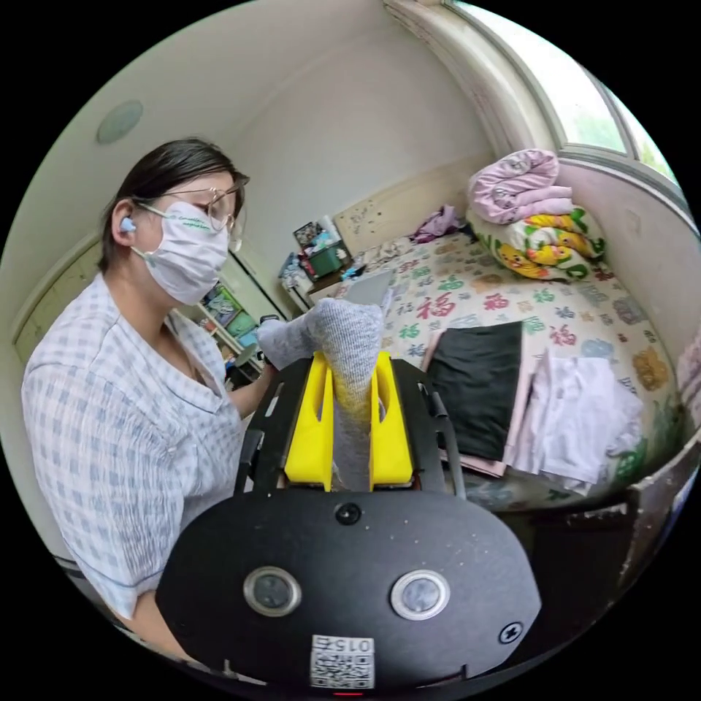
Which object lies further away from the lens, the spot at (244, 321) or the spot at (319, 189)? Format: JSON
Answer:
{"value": "spot at (244, 321)"}
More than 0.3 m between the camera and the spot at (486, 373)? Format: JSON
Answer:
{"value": true}
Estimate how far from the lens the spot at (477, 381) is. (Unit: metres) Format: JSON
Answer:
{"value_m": 0.49}
